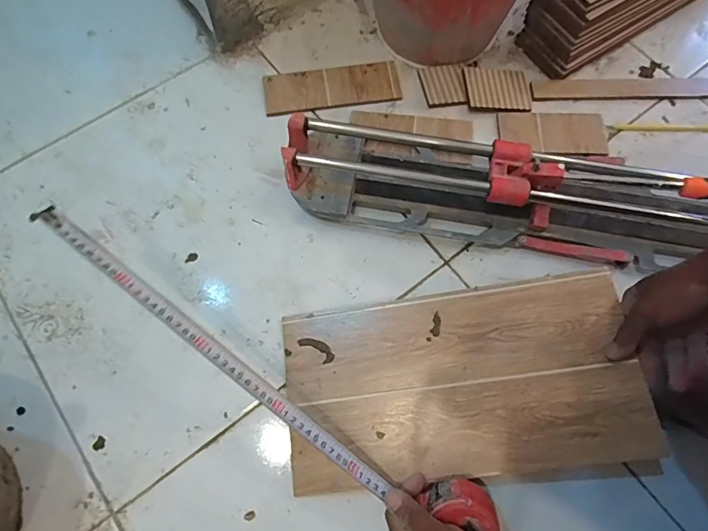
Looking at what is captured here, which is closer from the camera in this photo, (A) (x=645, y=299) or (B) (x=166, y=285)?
(A) (x=645, y=299)

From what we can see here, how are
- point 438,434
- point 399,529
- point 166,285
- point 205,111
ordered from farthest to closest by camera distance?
point 205,111 > point 166,285 > point 438,434 > point 399,529

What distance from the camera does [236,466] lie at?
1.660 feet

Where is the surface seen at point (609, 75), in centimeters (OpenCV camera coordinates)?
(41.0, -30.5, 70.0)

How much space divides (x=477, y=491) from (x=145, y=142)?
2.083 feet

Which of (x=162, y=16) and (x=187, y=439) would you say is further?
(x=162, y=16)

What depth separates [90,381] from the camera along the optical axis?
0.538 m

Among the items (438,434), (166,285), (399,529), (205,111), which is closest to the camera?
(399,529)

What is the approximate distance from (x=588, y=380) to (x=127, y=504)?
53.5cm

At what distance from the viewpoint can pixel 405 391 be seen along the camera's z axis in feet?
1.660

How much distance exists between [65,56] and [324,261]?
55.4 cm

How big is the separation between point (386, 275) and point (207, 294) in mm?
238

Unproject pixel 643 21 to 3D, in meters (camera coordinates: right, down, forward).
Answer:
(0.465, -0.391, 0.699)

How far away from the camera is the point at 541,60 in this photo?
695mm

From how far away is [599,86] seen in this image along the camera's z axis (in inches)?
27.06

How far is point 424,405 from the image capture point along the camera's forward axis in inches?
19.57

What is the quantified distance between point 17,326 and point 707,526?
0.859 meters

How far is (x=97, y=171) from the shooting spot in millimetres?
635

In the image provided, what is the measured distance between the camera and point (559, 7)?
61.9 centimetres

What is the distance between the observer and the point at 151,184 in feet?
2.059

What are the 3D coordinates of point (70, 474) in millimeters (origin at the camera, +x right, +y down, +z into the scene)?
(-328, 242, 504)

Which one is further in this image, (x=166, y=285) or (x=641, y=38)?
(x=641, y=38)

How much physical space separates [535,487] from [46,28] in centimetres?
99.7
